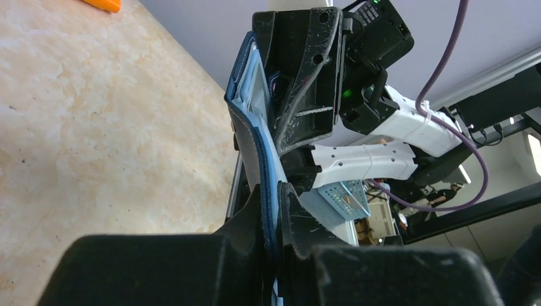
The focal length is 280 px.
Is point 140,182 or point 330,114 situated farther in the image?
point 140,182

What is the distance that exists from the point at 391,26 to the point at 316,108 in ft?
0.41

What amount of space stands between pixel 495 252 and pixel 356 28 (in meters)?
4.68

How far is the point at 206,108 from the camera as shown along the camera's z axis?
572 mm

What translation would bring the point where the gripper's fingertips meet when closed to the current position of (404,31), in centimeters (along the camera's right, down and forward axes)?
(12.9, -14.1, 12.5)

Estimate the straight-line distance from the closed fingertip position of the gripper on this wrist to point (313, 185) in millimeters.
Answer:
342

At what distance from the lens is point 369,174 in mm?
503

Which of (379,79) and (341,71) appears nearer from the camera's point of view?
(341,71)

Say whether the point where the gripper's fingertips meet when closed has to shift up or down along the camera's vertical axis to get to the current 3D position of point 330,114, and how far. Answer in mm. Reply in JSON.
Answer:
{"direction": "up", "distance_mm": 52}

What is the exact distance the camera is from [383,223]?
9.733ft

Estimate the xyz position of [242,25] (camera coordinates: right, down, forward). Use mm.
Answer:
(-76, -293, 631)

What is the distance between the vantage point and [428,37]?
2.086 ft

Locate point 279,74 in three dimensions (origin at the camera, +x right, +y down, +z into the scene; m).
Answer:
(0.003, -0.065, 0.230)

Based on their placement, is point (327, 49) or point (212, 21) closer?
point (327, 49)

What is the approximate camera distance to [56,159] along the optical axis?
28.9 centimetres

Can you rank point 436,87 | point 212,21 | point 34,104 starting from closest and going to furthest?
point 34,104 < point 212,21 < point 436,87

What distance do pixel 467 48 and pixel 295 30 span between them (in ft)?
2.06

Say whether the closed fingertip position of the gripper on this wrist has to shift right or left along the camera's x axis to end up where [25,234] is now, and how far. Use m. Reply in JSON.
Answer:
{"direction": "left", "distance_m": 0.220}

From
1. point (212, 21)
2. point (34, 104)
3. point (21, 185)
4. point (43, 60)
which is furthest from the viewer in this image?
point (212, 21)

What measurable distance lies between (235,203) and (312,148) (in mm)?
173

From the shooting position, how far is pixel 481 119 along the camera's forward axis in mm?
803

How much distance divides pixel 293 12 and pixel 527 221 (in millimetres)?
4668

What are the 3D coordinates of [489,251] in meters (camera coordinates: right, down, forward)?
(2.908, 1.335, 3.691)

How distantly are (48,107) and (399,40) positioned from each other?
0.39 meters

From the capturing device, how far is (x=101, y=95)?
1.224ft

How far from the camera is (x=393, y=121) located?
15.05 inches

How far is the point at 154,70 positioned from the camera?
0.49m
